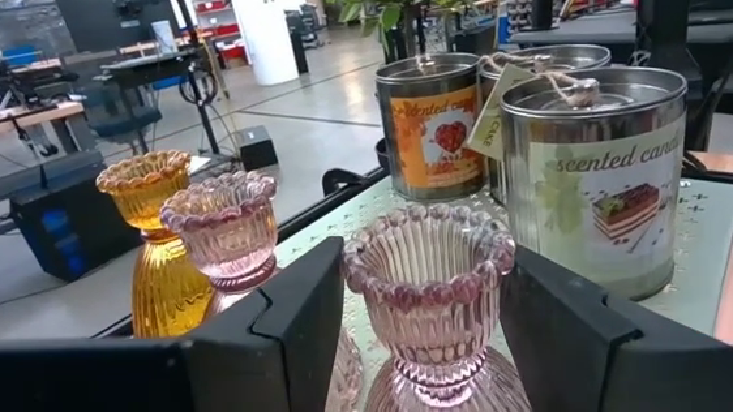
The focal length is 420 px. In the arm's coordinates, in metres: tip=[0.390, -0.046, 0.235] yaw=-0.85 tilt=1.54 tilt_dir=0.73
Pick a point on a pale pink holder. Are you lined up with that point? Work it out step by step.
Pale pink holder: pixel (433, 292)
Spot straight below the gripper: (421, 261)
Error right in the image ≈ 0.001 m
Error up in the image ≈ -0.023 m
Image right, in the arm's axes = (cos(yaw), sin(yaw)) = (cos(-0.85), sin(-0.85)) = (0.660, -0.751)
Image up, in the arm's axes = (-sin(yaw), cos(yaw)) = (0.751, 0.660)
Move = error right × image right + error up × image up = 0.001 × (0.660, -0.751) + (-0.023) × (0.751, 0.660) = (-0.017, -0.016) m
Target = tip + move = (0.390, -0.046) + (-0.017, -0.016) = (0.373, -0.062) m
Length of the move = √((-0.017)² + (-0.016)²) = 0.023 m
Lined up (within 0.02 m)? 0.023 ≥ 0.02, so no
